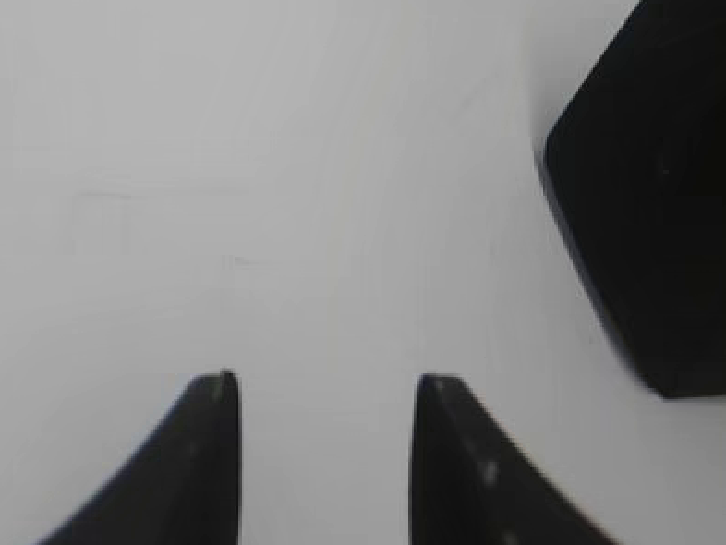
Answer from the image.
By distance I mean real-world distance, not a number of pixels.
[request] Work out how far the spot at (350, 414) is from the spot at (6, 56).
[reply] approx. 30.7 cm
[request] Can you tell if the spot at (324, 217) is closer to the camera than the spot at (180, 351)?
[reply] no
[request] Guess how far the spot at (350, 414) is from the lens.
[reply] approx. 40.6 cm
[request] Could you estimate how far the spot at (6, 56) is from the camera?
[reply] approx. 52.6 cm
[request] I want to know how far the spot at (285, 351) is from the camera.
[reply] approx. 42.2 cm
